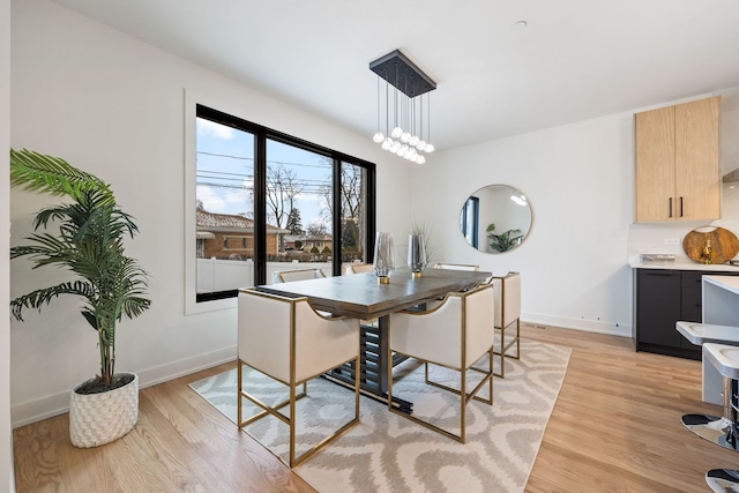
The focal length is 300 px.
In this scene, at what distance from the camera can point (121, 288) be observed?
1.79 meters

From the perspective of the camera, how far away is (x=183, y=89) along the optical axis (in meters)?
2.53

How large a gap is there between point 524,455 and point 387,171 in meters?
4.15

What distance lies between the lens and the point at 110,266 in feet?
5.68

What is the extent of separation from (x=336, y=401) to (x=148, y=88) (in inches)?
107

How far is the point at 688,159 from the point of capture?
3109 mm

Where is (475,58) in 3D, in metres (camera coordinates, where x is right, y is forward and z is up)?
(0.87, 2.52, 1.56)

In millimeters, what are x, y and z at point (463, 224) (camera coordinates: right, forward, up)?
(1501, 4859, 350)

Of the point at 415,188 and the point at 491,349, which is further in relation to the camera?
the point at 415,188

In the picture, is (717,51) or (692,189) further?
(692,189)

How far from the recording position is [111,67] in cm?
216

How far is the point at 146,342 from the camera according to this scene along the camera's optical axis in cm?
232

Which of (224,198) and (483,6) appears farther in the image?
(224,198)

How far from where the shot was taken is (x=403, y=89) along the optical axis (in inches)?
116

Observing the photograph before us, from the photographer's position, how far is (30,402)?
6.07 feet

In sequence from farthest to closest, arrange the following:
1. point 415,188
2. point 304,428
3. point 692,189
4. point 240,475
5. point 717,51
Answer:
1. point 415,188
2. point 692,189
3. point 717,51
4. point 304,428
5. point 240,475

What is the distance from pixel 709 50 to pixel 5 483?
15.8 ft

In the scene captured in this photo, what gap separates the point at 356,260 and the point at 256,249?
1.71m

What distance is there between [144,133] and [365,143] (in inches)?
111

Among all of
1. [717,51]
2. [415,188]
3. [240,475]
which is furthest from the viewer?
[415,188]

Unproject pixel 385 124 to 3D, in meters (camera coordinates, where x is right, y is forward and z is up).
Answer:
(0.20, 3.92, 1.57)

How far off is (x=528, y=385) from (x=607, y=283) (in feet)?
7.41

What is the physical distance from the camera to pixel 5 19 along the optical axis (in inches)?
42.9
